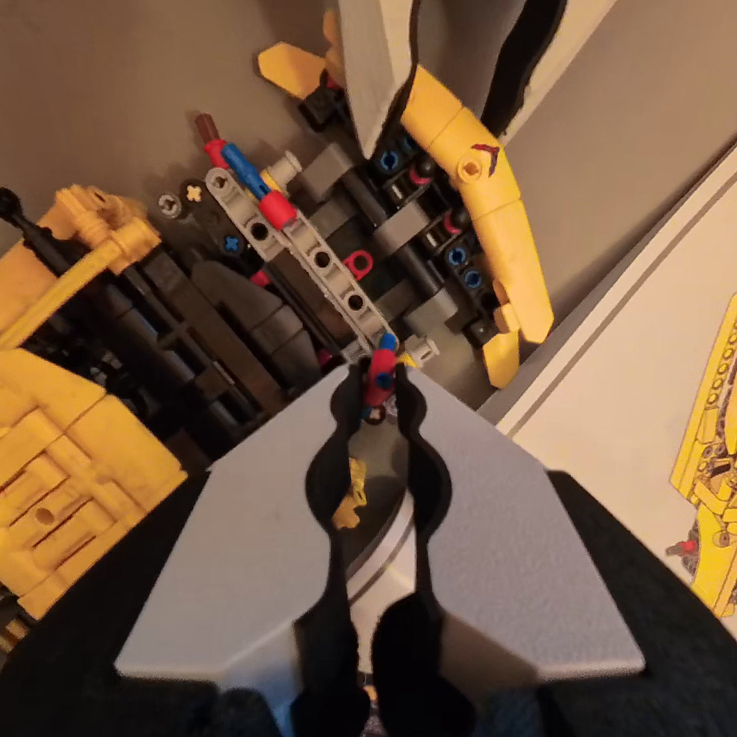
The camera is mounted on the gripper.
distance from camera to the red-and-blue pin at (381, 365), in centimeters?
14.5 centimeters
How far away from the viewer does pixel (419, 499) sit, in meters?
0.107 meters
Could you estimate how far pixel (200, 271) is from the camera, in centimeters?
14.1 centimeters
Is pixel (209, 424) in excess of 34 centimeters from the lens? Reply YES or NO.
NO
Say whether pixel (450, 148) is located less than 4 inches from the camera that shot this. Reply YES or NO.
NO
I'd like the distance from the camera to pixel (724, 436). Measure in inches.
6.6 inches
